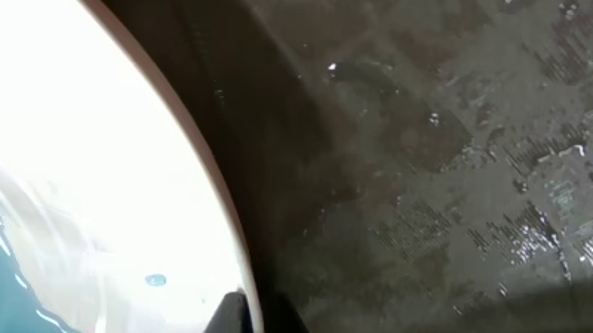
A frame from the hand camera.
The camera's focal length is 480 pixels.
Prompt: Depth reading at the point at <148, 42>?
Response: 7.7 centimeters or so.

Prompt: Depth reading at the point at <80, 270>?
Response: 10.0 centimeters or so.

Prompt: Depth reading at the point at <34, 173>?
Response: 8.9 centimeters or so.

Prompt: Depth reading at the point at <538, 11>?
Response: 6.7 centimeters or so.

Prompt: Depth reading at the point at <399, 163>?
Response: 8.2 centimeters or so.

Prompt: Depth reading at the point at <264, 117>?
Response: 8.1 centimeters or so.

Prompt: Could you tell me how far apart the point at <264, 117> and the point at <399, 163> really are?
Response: Around 2.4 centimeters.

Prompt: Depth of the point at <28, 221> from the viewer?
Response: I'd say 9.5 centimeters.

